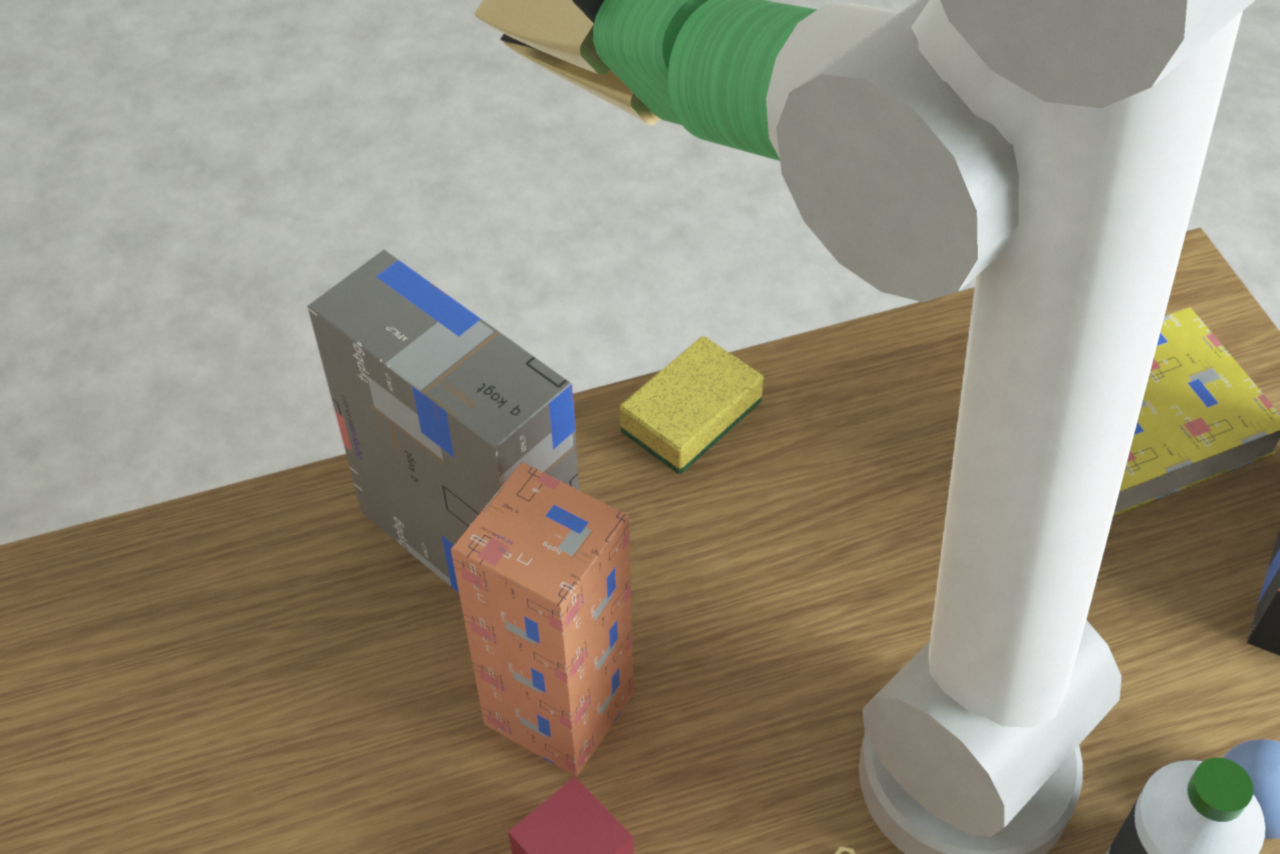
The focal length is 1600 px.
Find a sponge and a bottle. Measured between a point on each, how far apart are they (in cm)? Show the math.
Sponge: pixel (691, 404), depth ≈ 110.2 cm
Bottle: pixel (1194, 812), depth ≈ 82.8 cm
Difference across the image ≈ 33.2 cm
Depth difference = 110.2 - 82.8 = 27.4 cm
Distance = sqrt(difference across the image^2 + depth difference^2) = sqrt(33.2^2 + 27.4^2) = 43.0 cm
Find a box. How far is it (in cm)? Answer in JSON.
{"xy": [434, 406], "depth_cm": 87.6}
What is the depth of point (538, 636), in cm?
84.7
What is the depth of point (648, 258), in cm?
230.3
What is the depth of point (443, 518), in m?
0.977
